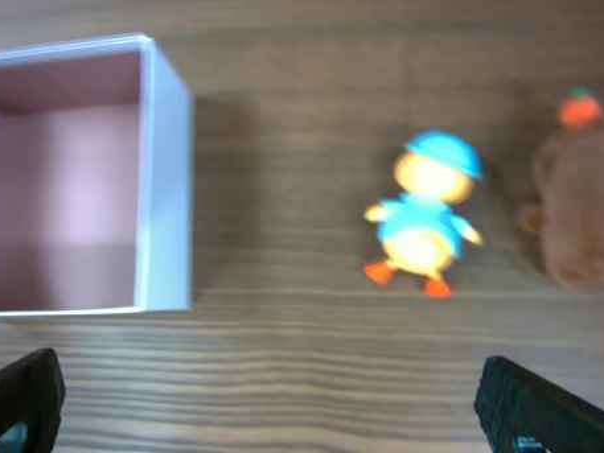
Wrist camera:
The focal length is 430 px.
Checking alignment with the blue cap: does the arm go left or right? Right.
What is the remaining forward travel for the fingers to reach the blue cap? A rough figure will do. 224 mm.
